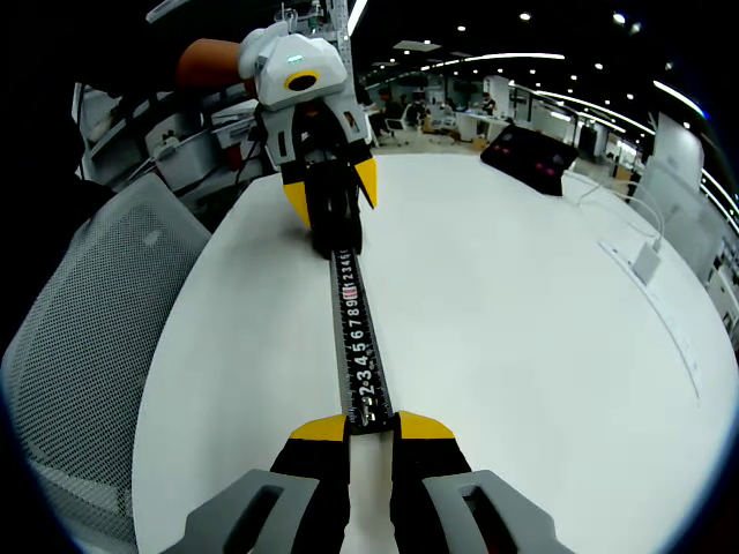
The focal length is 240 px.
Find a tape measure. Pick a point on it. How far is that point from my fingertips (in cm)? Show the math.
Where the fingertips would meet: at (379, 405), depth ≈ 12.5 cm
Tape measure: at (365, 398), depth ≈ 12.3 cm
Forward = object depth − fingertip depth = 12.3 − 12.5 = -0.2 cm
Right of the fingertips ≈ -0.8 cm
Down from the fingertips ≈ -0.5 cm
Straight-line distance = √(forward² + right² + down²) = √((-0.2)² + (-0.8)² + (-0.5)²) = 1.0 cm
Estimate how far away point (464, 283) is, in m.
0.197
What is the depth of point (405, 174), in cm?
39.0
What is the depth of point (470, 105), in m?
3.362
